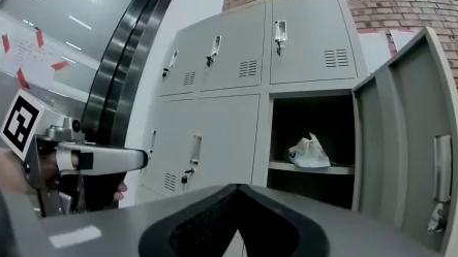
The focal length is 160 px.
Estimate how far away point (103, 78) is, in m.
0.669
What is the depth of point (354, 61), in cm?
39.1
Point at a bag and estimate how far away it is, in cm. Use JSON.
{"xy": [309, 150], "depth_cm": 40.8}
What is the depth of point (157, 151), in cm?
63.0
